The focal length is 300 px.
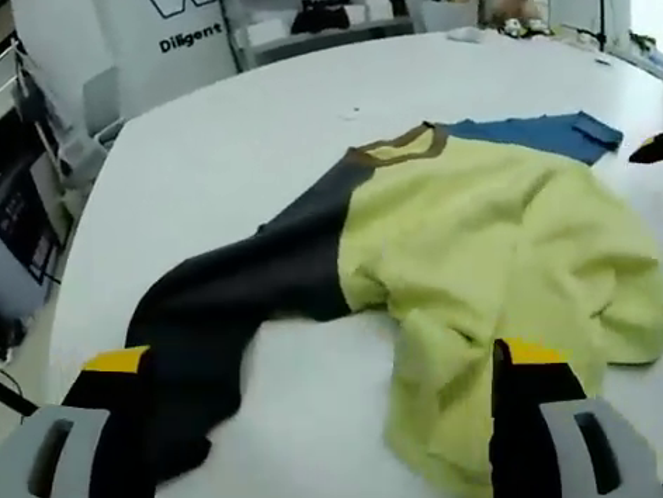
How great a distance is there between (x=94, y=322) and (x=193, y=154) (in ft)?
1.000

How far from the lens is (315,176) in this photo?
12.53 inches

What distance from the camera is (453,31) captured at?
82.2 centimetres

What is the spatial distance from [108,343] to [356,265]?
0.746ft

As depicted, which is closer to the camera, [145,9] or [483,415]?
[483,415]

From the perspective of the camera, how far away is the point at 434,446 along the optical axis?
0.131 metres

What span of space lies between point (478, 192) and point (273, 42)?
194.4cm

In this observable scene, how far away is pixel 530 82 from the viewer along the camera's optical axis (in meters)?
0.471

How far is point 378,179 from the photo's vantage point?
0.947 feet

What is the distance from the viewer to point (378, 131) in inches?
14.63

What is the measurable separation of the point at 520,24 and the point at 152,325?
1.644 m

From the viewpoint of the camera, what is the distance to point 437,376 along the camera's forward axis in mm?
132

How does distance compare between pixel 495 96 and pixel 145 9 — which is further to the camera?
pixel 145 9

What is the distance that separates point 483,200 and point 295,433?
227 millimetres

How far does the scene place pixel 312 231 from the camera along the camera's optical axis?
246 mm

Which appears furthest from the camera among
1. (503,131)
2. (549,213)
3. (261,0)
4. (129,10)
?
(261,0)

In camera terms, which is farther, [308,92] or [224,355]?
[308,92]

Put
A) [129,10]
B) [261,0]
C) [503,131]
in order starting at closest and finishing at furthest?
[503,131], [129,10], [261,0]

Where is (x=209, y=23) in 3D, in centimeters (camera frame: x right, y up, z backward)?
(-97.7, 178.0, -173.5)

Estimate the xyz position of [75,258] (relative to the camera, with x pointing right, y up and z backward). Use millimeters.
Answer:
(-338, -25, -287)

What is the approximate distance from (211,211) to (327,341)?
198mm

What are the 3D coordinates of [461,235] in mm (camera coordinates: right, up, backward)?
(104, 9, -223)

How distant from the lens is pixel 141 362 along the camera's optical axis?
0.271 ft
